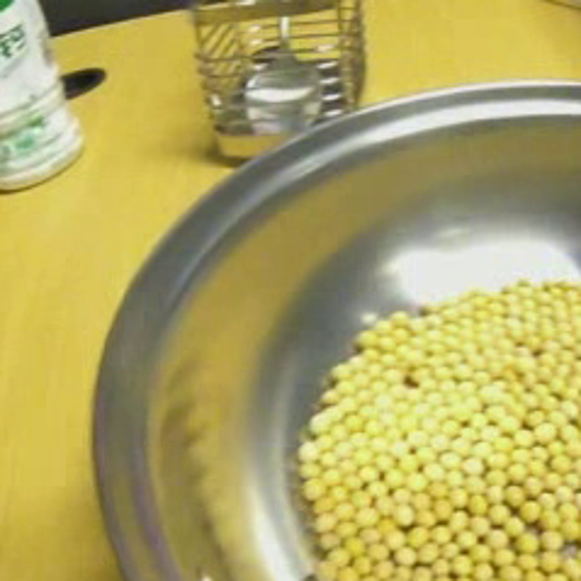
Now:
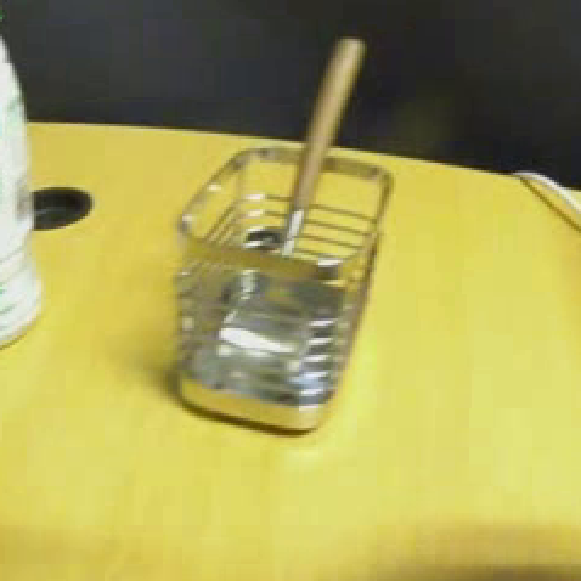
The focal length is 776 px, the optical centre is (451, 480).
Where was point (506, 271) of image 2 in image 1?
[491, 39]
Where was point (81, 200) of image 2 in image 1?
[96, 74]
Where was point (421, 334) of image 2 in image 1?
[425, 90]
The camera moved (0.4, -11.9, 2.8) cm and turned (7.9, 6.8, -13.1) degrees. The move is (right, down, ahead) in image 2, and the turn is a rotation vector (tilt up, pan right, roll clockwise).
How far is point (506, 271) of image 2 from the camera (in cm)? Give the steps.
In image 1: (491, 39)
Lens distortion: too large to triangulate
Depth by eye ≈ 48.1 cm
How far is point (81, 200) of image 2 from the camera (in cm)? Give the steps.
In image 1: (96, 74)
Lens distortion: too large to triangulate
Depth by eye ≈ 44.2 cm
